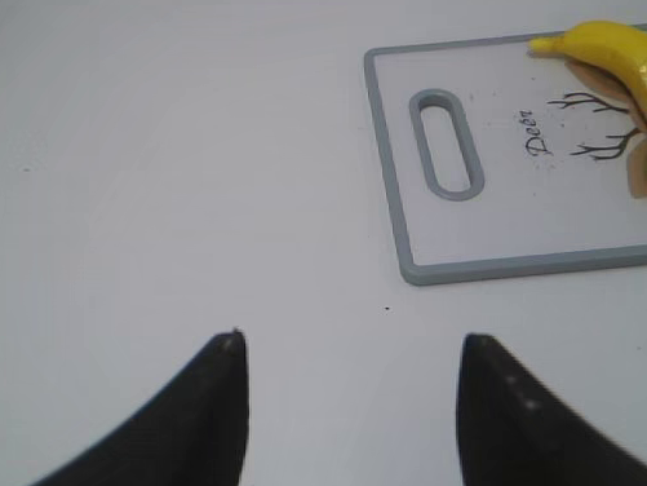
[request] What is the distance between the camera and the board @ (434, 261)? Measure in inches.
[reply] 15.5 inches from the camera.
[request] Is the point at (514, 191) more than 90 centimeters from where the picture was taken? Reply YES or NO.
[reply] NO.
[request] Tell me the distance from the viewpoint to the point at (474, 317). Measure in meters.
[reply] About 0.376 meters.
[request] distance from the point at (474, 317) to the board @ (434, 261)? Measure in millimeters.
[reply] Straight line: 42 millimeters.
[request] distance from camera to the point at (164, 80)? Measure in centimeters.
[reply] Around 51.9 centimeters.
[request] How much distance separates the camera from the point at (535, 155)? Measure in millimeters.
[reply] Somewhere near 440 millimeters.
